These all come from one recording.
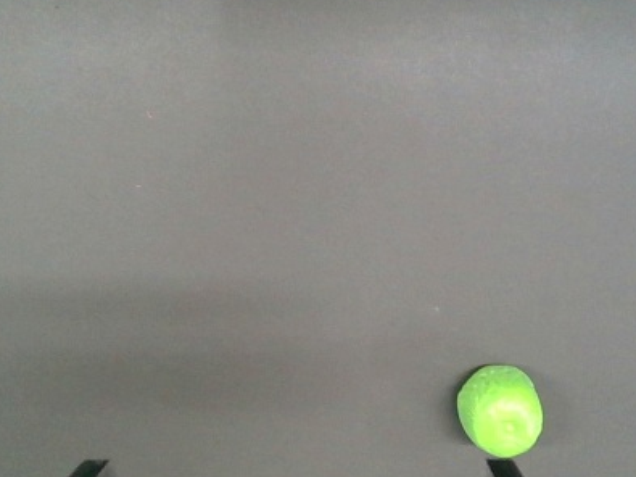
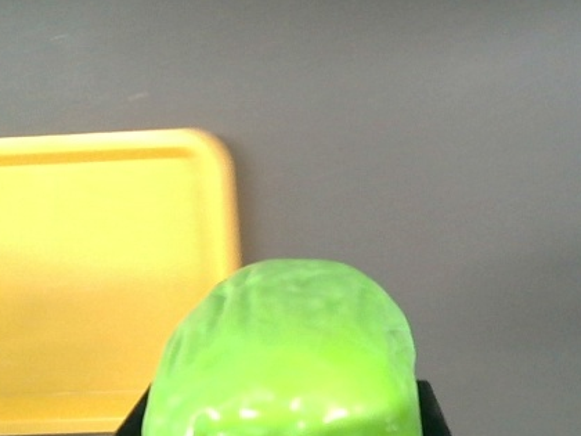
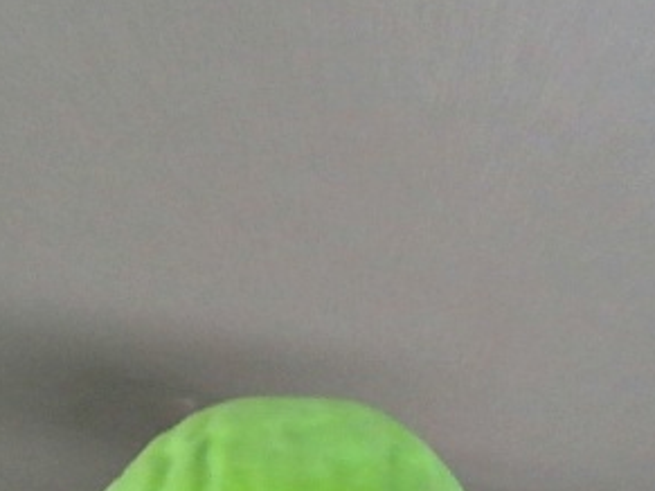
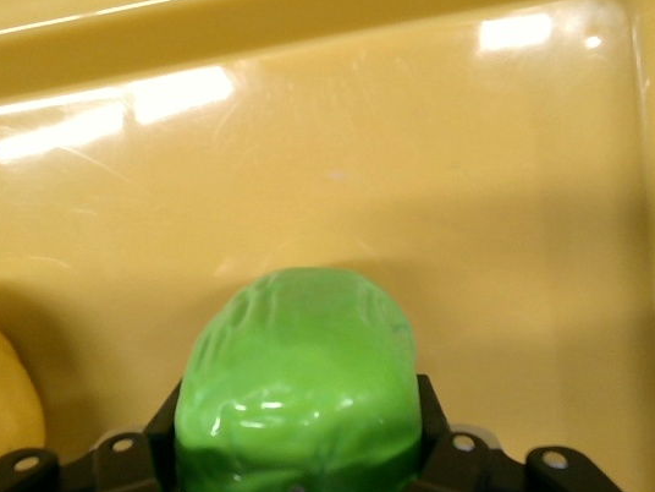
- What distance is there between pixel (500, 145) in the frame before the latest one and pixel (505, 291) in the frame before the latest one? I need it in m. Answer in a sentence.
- In the real scene, pixel (500, 145) in the frame before the latest one and pixel (505, 291) in the frame before the latest one are separated by 0.049 m, point to point.
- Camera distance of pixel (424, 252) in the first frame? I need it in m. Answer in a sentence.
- Measured from the camera, pixel (424, 252) in the first frame is 0.564 m away.
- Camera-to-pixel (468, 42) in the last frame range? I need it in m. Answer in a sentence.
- In camera coordinates, pixel (468, 42) in the last frame has a depth of 0.165 m.
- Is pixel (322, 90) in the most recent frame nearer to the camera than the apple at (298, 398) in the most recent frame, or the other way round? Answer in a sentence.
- Looking at the apple at (298, 398) in the most recent frame and pixel (322, 90) in the most recent frame, what sits nearer the lens is the apple at (298, 398) in the most recent frame.
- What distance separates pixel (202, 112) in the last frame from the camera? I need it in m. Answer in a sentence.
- In camera coordinates, pixel (202, 112) in the last frame has a depth of 0.171 m.
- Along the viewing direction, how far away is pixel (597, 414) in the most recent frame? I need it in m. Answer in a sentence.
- By my estimate, pixel (597, 414) in the most recent frame is 0.186 m from the camera.
